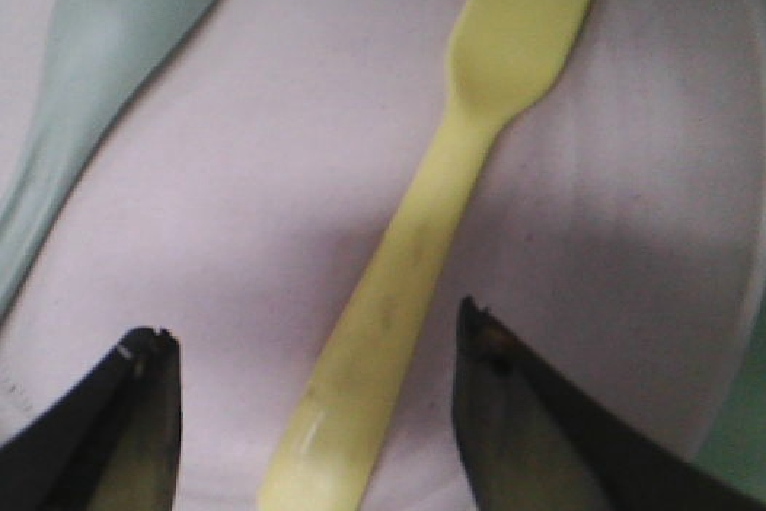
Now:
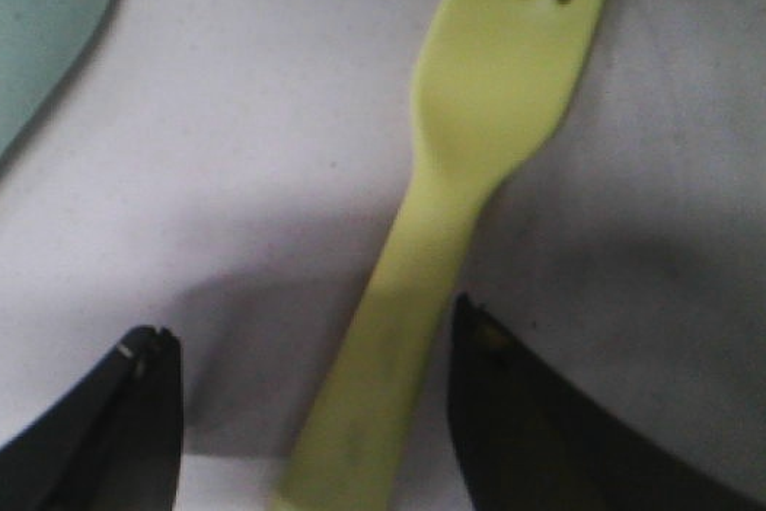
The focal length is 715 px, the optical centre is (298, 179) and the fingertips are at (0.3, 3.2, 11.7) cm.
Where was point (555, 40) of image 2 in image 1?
[556, 16]
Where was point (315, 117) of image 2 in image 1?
[372, 70]
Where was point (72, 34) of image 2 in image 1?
out of view
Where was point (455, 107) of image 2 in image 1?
[479, 61]
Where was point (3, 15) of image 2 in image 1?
out of view
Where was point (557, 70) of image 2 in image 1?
[557, 38]
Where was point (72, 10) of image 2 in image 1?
out of view
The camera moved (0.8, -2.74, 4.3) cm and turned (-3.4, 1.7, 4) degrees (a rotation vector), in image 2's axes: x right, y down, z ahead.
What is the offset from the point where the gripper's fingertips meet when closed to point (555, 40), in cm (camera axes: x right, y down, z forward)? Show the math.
Match in image 1: (556, 16)
Lens distortion: small
Without the rotation = (556, 16) rotated by (3.4, -1.7, -4) degrees = (523, -44)
Disparity in y = -44 - 40 = -84 px
Pixels from centre = -44 - 179 = -223 px
Depth = (focal length · move down - pixels from centre · move ahead) / disparity = (715 · (-2.74) - (-223) · 4.3) / (-84) = (-1959.1 - (-958.9)) / (-84) = -1000.2 / (-84) = 11.9 cm
Right of the camera = (x - centre x) · depth / focal length = (555 - 298) · 11.9 / 715 = 4.3 cm
Down from the camera = (y - centre y) · depth / focal length = (40 - 179) · 11.9 / 715 = -2.3 cm
Offset = (right, down, depth) - fingertips = (4.3, -2.3, 11.9) - (0.3, 3.2, 11.7) = (4.0, -5.5, 0.2) cm
Is that point where the fingertips would close? no
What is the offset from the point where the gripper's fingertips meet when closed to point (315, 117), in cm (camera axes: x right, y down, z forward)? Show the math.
Match in image 1: (372, 70)
Lens distortion: small
Without the rotation = (372, 70) rotated by (3.4, -1.7, -4) degrees = (342, 22)
Disparity in y = 22 - 117 = -95 px
Pixels from centre = 22 - 179 = -157 px
Depth = (focal length · move down - pixels from centre · move ahead) / disparity = (715 · (-2.74) - (-157) · 4.3) / (-95) = (-1959.1 - (-675.1)) / (-95) = -1284 / (-95) = 13.5 cm
Right of the camera = (x - centre x) · depth / focal length = (315 - 298) · 13.5 / 715 = 0.3 cm
Down from the camera = (y - centre y) · depth / focal length = (117 - 179) · 13.5 / 715 = -1.2 cm
Offset = (right, down, depth) - fingertips = (0.3, -1.2, 13.5) - (0.3, 3.2, 11.7) = (0.0, -4.4, 1.8) cm
Is that point where the fingertips would close? no
